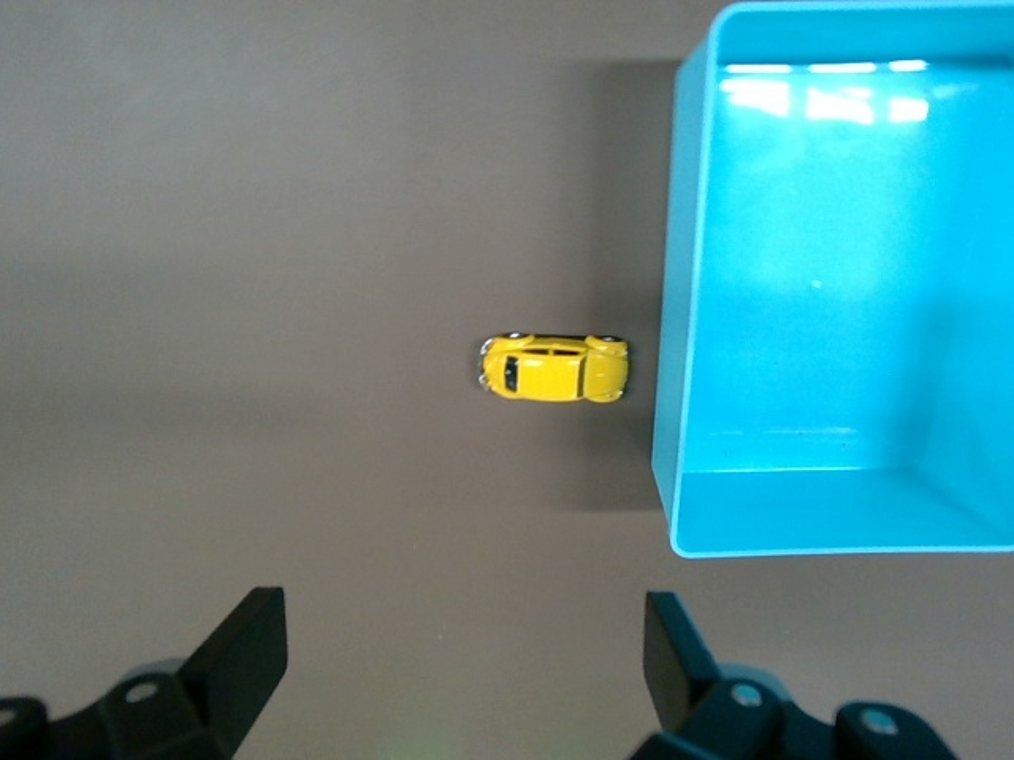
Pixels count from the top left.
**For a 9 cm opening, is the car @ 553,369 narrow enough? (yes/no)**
yes

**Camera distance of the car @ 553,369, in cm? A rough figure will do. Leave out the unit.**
43

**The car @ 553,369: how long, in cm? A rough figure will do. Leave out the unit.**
11

